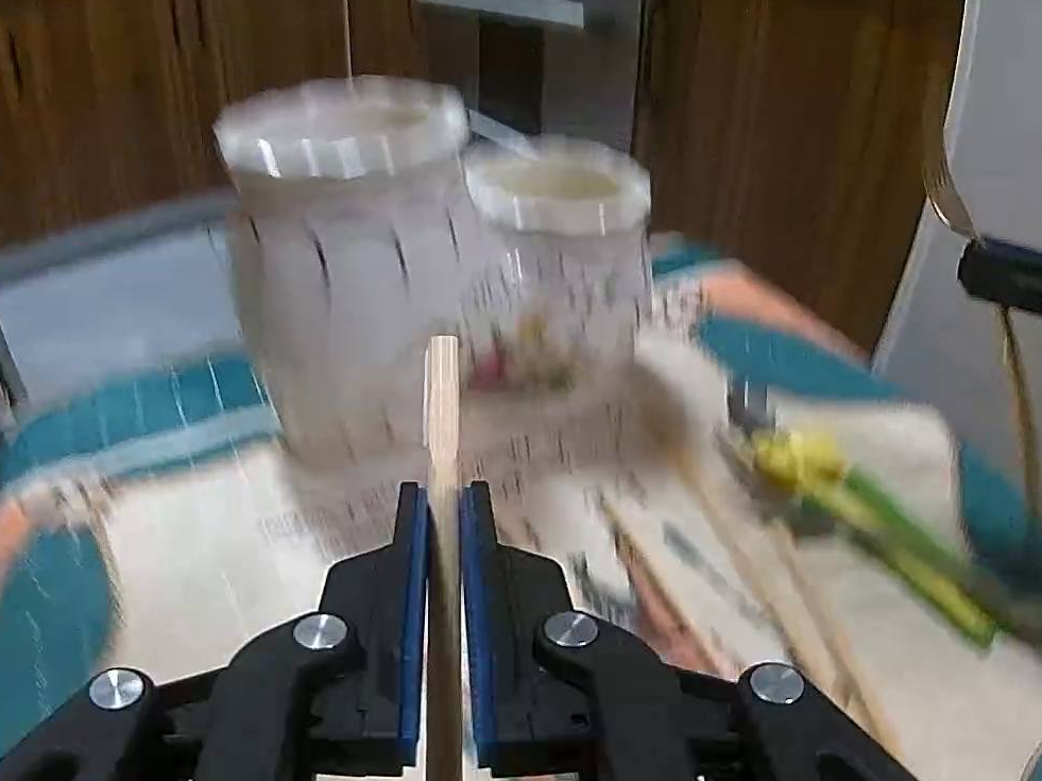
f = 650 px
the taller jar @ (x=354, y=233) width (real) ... 0.08 m
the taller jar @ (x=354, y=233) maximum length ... 0.14 m
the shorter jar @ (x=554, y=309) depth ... 0.24 m
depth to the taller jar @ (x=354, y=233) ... 0.19 m
